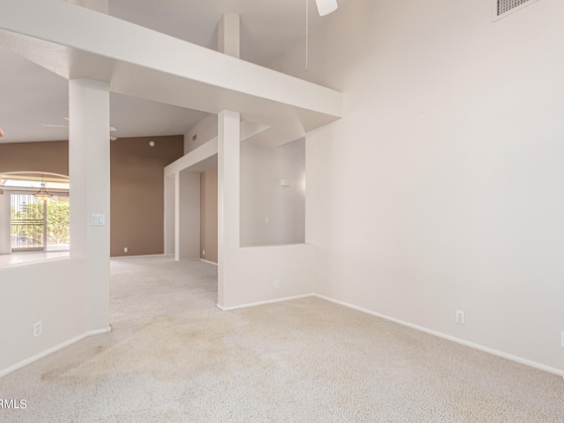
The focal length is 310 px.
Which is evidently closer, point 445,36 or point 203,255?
point 445,36

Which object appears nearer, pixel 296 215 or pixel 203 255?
pixel 296 215

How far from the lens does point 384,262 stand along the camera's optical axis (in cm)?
365

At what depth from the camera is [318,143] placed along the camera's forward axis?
4.62 meters

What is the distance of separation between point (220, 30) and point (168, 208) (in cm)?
641

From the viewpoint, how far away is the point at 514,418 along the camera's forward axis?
181cm

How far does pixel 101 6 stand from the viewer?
10.3 ft

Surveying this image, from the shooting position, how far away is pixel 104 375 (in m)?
2.22

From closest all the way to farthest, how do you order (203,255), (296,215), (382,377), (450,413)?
(450,413) → (382,377) → (296,215) → (203,255)

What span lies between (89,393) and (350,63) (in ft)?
14.3

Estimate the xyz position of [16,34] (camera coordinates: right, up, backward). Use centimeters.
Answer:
(-192, 128, -220)

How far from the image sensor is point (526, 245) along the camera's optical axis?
252 centimetres

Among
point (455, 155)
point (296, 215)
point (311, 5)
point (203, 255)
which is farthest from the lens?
point (203, 255)

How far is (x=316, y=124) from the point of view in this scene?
450 centimetres

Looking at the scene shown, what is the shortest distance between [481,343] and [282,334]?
177 centimetres

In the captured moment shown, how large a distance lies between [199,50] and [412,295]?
10.9ft

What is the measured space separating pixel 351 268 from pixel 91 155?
10.6ft

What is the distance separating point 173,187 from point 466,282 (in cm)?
852

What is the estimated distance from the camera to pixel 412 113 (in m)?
3.36

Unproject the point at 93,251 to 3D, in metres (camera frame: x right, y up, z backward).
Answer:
(-1.85, -0.39, -3.01)

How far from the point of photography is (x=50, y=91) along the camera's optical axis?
484 centimetres

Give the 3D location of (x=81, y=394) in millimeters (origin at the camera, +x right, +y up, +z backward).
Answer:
(-1292, -1182, -1974)

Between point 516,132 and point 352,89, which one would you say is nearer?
point 516,132
